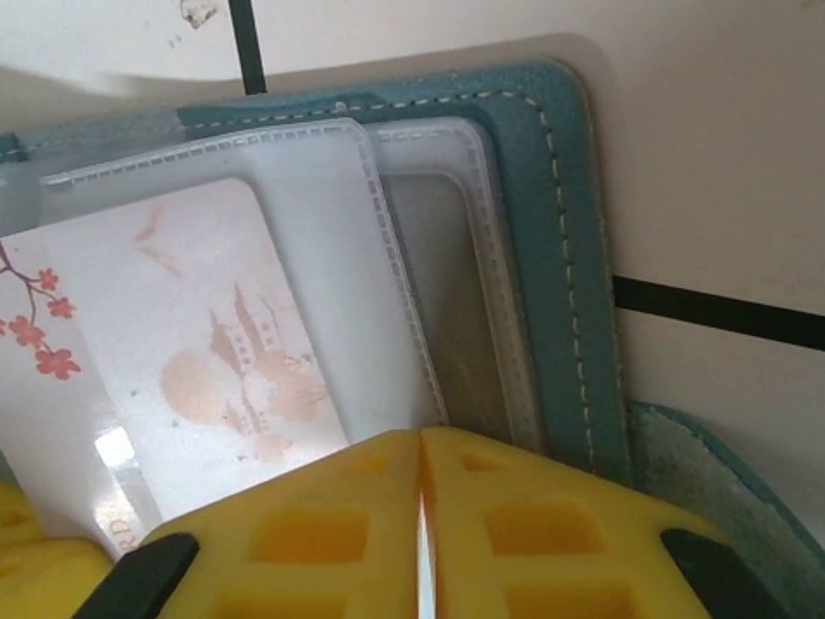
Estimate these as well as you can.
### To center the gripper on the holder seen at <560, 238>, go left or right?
right

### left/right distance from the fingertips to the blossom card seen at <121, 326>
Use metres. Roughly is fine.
left by 0.04 m

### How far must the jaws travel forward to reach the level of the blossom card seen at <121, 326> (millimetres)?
12 mm

